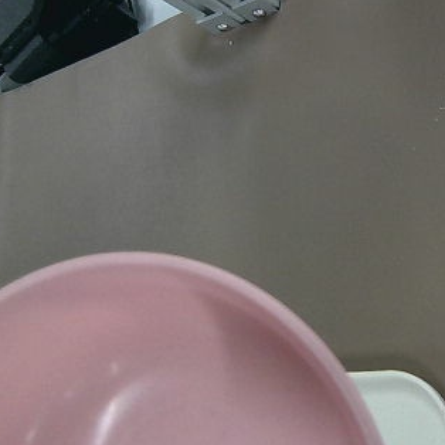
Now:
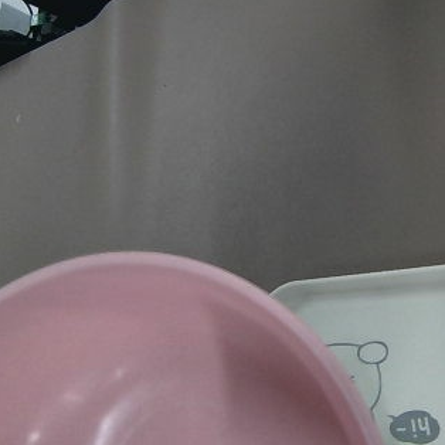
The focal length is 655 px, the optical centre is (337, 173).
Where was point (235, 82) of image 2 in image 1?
[62, 194]
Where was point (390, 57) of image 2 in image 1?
[173, 189]
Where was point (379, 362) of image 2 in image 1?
out of view
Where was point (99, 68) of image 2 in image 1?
out of view
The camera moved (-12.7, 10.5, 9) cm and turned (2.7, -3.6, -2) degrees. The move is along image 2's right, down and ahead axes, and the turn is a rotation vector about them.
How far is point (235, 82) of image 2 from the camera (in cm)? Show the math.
In image 1: (62, 194)
Lens distortion: small
Corrected for the turn = (62, 194) rotated by (-2.7, 3.6, 2) degrees = (108, 215)
Disparity in y = 215 - 82 = 133 px
Pixels from centre = 215 - 173 = 42 px
Depth = (focal length · move down - pixels from centre · move ahead) / disparity = (655 · 10.5 - 42 · 9) / 133 = (6877.5 - 378) / 133 = 6499.5 / 133 = 48.9 cm
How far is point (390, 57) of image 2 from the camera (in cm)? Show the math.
In image 1: (173, 189)
Lens distortion: small
Corrected for the turn = (173, 189) rotated by (-2.7, 3.6, 2) degrees = (215, 215)
Disparity in x = 215 - 390 = -175 px
Pixels from centre = 215 - 337 = -122 px
Depth = (focal length · move right - pixels from centre · move ahead) / disparity = (655 · (-12.7) - (-122) · 9) / (-175) = (-8318.5 - (-1098)) / (-175) = -7220.5 / (-175) = 41.3 cm
